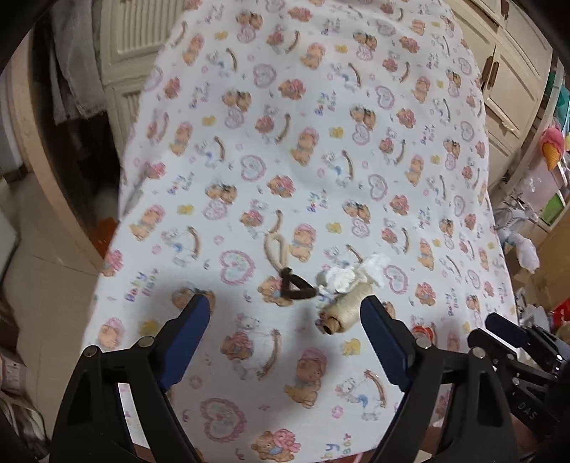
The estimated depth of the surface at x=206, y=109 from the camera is 0.24 meters.
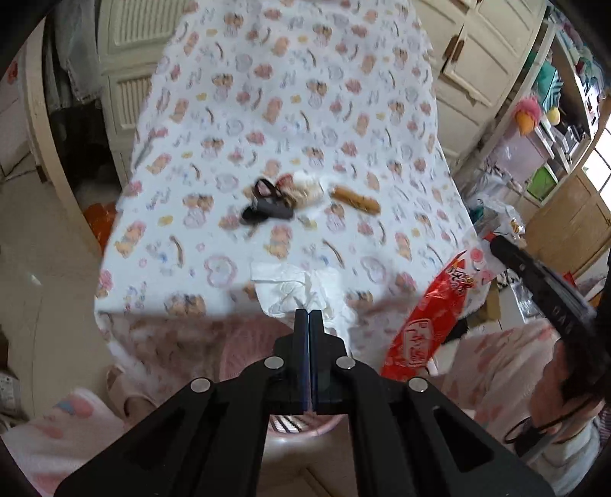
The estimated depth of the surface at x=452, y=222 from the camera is 0.38 meters.
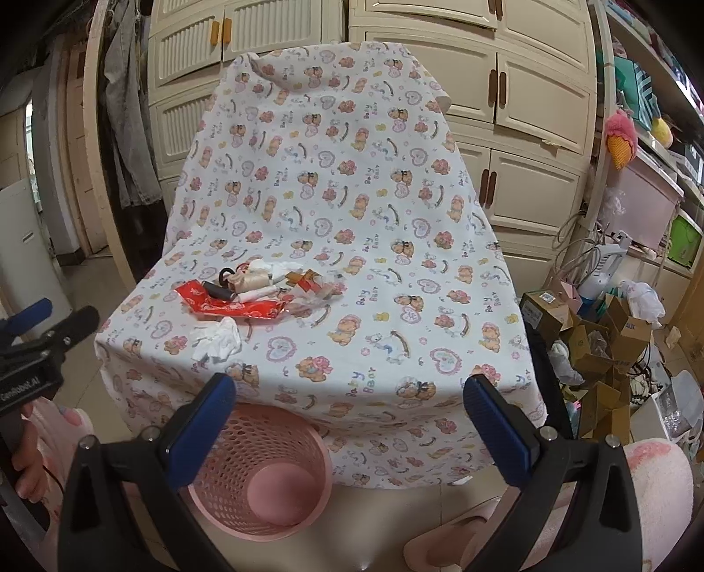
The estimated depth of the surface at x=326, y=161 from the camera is 0.45 meters.
